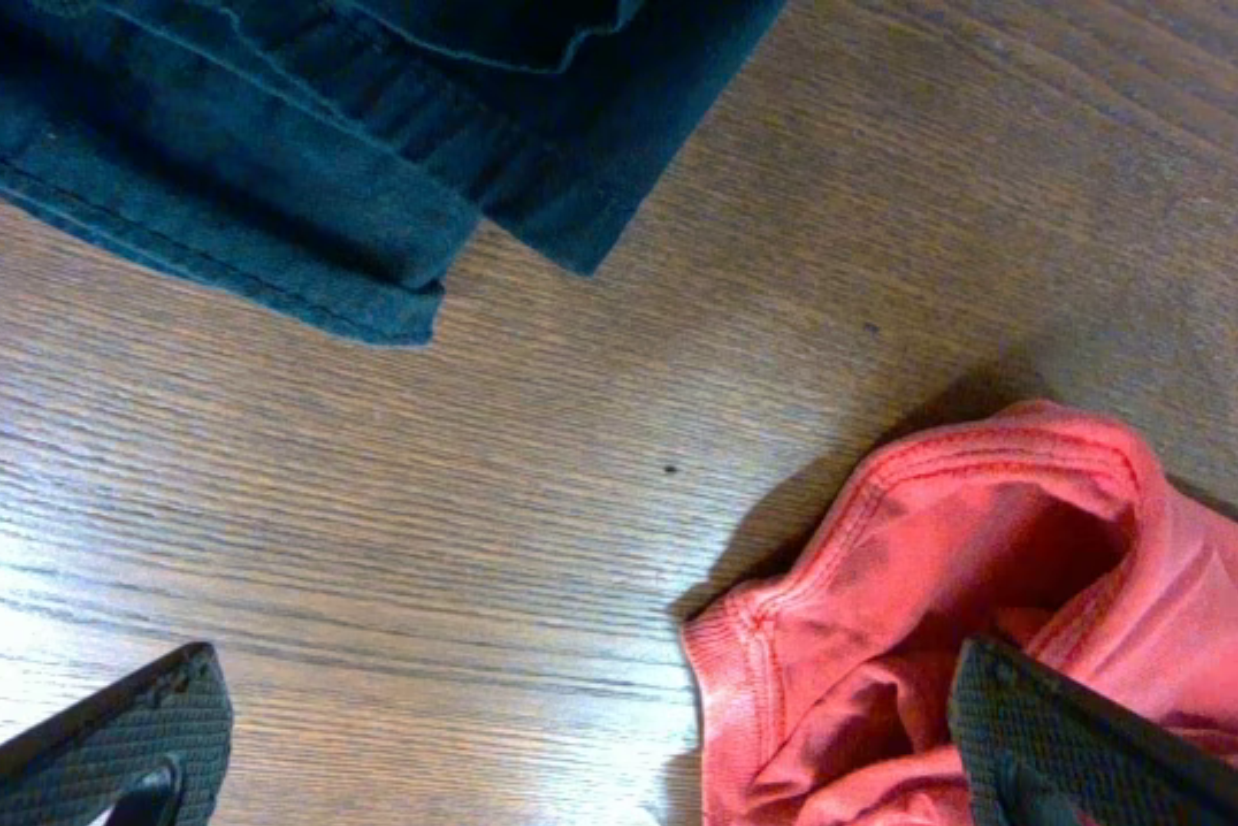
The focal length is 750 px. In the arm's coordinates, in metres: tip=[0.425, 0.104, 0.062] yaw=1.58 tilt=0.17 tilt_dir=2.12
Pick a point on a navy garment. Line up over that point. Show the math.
Navy garment: at (268, 141)
Spot straight below the gripper: (545, 454)
Offset right in the image ≈ -0.039 m
Offset up in the image ≈ 0.063 m
Image right, in the arm's axes = (cos(yaw), sin(yaw)) = (cos(1.58), sin(1.58)) = (-0.009, 1.000)
Image up, in the arm's axes = (-sin(yaw), cos(yaw)) = (-1.000, -0.009)
Move = offset right × image right + offset up × image up = -0.039 × (-0.009, 1.000) + 0.063 × (-1.000, -0.009) = (-0.063, -0.040) m
Goal = tip + move = (0.425, 0.104) + (-0.063, -0.040) = (0.362, 0.064) m
Length of the move = √((-0.063)² + (-0.040)²) = 0.075 m
Lined up before the move (within 0.02 m)? 0.075 ≥ 0.02, so no
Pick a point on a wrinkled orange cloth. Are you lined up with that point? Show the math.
Wrinkled orange cloth: at (1011, 528)
Spot straight below the gripper: (545, 454)
Offset right in the image ≈ 0.109 m
Offset up in the image ≈ -0.021 m
Image right, in the arm's axes = (cos(yaw), sin(yaw)) = (cos(1.58), sin(1.58)) = (-0.009, 1.000)
Image up, in the arm's axes = (-sin(yaw), cos(yaw)) = (-1.000, -0.009)
Move = offset right × image right + offset up × image up = 0.109 × (-0.009, 1.000) + (-0.021) × (-1.000, -0.009) = (0.020, 0.109) m
Goal = tip + move = (0.425, 0.104) + (0.020, 0.109) = (0.445, 0.213) m
Length of the move = √(0.020² + 0.109²) = 0.111 m
Lined up (within 0.02 m)? 0.111 ≥ 0.02, so no
